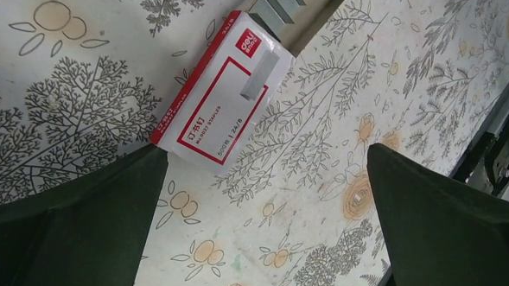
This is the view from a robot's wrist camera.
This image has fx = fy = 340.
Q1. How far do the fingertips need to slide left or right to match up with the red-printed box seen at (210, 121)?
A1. Left 2.4 cm

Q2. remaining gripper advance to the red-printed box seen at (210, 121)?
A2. 1.0 cm

